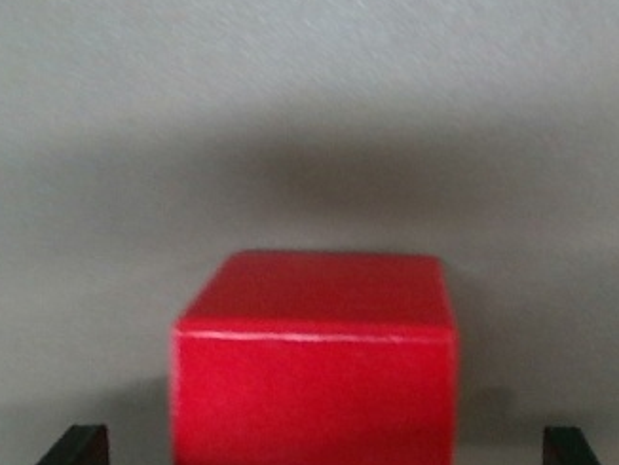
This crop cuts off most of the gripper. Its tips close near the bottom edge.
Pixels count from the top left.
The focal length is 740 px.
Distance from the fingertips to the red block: 5.1 centimeters.
